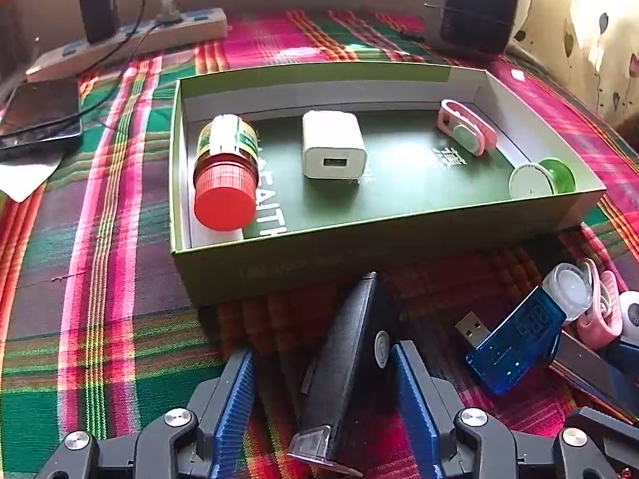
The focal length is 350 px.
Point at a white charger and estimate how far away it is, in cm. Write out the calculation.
Location: (334, 145)
Edge pixels: (303, 144), (364, 145)
Size in pixels = sqrt((364 - 303)^2 + (145 - 144)^2) = 61 px
Actual size ≈ 3.1 cm
Depth = focal length * actual size / size in pixels = 350 * 3.1 / 61 = 17.8 cm
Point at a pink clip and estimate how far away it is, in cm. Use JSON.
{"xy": [458, 122], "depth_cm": 21.7}
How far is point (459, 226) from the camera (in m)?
0.142
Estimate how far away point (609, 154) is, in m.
0.271
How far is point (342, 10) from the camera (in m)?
0.452
